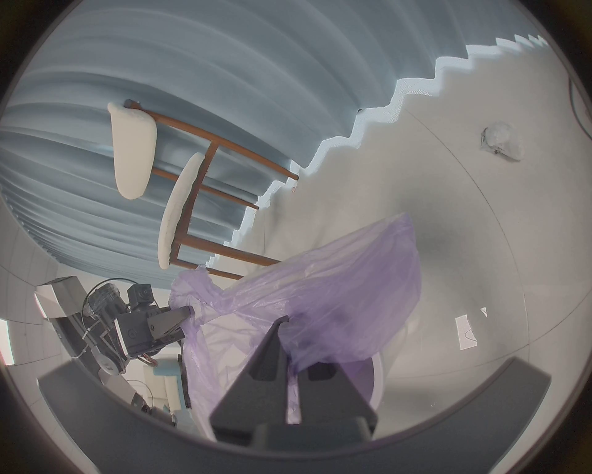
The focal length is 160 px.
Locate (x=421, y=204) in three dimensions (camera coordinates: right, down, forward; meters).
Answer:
(0.304, -0.080, 0.318)

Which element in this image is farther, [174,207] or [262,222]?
[262,222]

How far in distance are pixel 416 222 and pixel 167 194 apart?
103.5cm

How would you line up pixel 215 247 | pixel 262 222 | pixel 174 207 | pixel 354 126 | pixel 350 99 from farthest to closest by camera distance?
pixel 262 222 → pixel 354 126 → pixel 350 99 → pixel 215 247 → pixel 174 207

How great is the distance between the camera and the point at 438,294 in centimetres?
25.1

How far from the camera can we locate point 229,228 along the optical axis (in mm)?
987

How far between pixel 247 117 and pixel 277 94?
124 millimetres

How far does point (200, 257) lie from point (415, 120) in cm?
171.9

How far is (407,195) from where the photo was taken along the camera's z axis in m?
0.348

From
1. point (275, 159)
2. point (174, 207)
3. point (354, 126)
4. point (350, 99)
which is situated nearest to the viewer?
point (174, 207)

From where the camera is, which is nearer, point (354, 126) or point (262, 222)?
point (354, 126)

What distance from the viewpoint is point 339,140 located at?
1.864 feet

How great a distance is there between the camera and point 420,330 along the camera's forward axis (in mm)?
257

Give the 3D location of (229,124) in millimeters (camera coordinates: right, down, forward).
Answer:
(-250, -425, 498)

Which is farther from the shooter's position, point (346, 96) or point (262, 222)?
point (262, 222)

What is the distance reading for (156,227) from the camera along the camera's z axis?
0.856 metres

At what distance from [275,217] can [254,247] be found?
221 millimetres

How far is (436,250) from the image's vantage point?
0.907 feet

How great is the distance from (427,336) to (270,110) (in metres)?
0.774

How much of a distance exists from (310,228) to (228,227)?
0.630 meters

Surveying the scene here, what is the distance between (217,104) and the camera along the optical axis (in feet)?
1.214

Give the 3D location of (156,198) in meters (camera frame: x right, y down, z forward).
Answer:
(-0.722, -0.204, 0.650)

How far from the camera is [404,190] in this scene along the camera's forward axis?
1.171 ft
